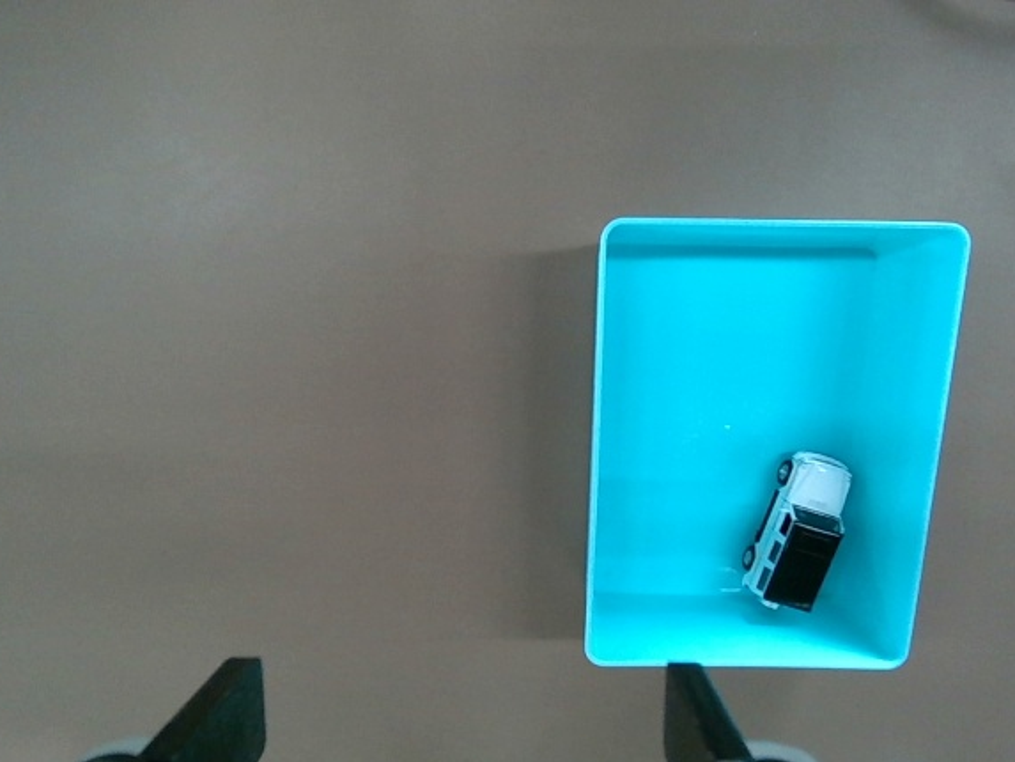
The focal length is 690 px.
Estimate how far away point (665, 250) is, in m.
0.543
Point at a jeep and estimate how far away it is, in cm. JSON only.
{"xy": [798, 532], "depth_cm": 54.5}
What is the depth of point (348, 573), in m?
0.604
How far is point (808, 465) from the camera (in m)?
0.554
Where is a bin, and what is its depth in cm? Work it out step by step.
Location: (707, 355)
Edges: (593, 437), (940, 450)
Size in the image = sqrt((940 - 593)^2 + (450 - 437)^2) = 347 px
Actual size: about 25.4 cm
Distance = focal length * actual size / size in the image = 690 * 25.4 / 347 = 50.5 cm
